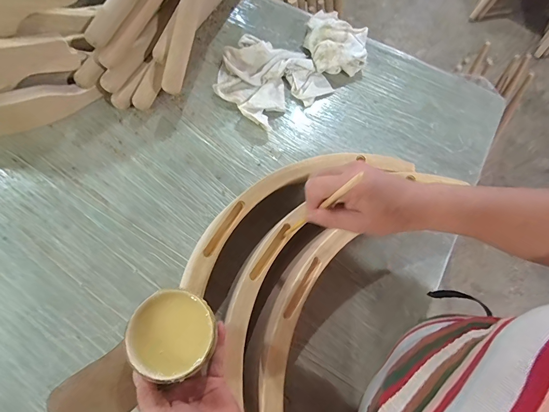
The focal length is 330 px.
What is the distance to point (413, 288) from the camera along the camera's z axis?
19.78 inches

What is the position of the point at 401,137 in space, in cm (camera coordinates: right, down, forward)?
(23.5, -12.7, 60.5)

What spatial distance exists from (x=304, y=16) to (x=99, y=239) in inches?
23.80

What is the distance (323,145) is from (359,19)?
1.646 m

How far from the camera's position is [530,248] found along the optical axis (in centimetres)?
30.6

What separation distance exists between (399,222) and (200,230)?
1.061 ft

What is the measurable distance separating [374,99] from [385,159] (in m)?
0.177

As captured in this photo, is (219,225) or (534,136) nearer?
(219,225)

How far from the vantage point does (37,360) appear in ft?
1.467

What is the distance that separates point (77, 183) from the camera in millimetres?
551

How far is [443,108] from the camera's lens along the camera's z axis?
2.070 ft

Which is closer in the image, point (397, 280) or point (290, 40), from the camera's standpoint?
point (397, 280)

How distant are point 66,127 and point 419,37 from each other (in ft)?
6.153

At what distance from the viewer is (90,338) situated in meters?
0.460

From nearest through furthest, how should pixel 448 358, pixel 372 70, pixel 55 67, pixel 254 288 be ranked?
pixel 448 358, pixel 254 288, pixel 55 67, pixel 372 70

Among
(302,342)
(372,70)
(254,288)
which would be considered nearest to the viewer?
(254,288)

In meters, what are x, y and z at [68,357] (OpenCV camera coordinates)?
(-0.283, 0.208, 0.451)

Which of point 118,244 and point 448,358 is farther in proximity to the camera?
point 118,244

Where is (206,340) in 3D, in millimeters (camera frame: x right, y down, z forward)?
(-63, 124, 303)

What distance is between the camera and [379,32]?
1.883m

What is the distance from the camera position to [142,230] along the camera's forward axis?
52.5 cm

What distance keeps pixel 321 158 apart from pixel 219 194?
18.2cm

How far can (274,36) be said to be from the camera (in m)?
0.695
